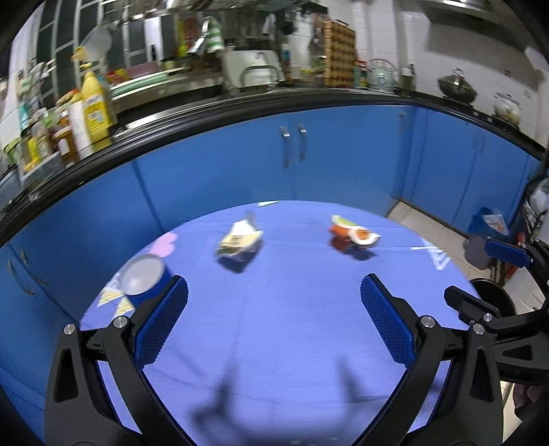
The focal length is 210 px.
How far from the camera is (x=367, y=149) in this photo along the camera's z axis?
0.759m

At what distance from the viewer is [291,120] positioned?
485mm

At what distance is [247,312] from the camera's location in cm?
22.7

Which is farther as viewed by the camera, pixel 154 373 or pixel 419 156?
pixel 419 156

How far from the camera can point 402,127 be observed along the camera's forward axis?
88.7cm

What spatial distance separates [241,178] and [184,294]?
0.396 m

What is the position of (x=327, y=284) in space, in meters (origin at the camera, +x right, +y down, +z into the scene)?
(0.067, 0.080, 0.250)

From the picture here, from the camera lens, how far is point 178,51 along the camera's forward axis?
0.580 m

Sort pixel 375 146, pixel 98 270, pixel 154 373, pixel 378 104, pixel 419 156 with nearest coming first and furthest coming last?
pixel 154 373 < pixel 98 270 < pixel 378 104 < pixel 375 146 < pixel 419 156

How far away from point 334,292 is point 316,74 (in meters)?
1.180

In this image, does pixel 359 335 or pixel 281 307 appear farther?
pixel 281 307

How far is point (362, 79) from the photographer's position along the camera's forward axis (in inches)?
47.61

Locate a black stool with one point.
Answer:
[494, 298]

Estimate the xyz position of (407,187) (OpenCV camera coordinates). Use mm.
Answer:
(957, -235, 1292)

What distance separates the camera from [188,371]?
0.541 ft

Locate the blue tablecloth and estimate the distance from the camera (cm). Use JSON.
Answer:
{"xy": [275, 326], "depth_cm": 21.0}

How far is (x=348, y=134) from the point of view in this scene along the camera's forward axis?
2.125 ft

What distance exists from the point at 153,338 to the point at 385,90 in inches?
64.06

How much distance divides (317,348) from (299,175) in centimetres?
48.0
